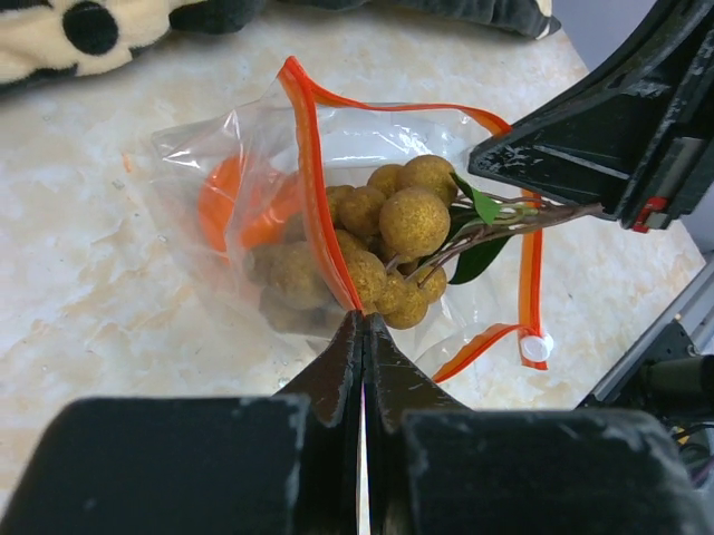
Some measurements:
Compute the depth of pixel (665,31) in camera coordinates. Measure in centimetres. 17.4 centimetres.
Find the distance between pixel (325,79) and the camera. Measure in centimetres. About 40.0 centimetres from the camera.
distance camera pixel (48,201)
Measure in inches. Roughly 10.7 inches from the viewpoint.
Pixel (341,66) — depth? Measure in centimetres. Around 41.4 centimetres.
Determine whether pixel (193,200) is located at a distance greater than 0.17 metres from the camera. Yes.
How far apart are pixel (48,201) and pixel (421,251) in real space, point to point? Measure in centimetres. 24.6 centimetres or so.
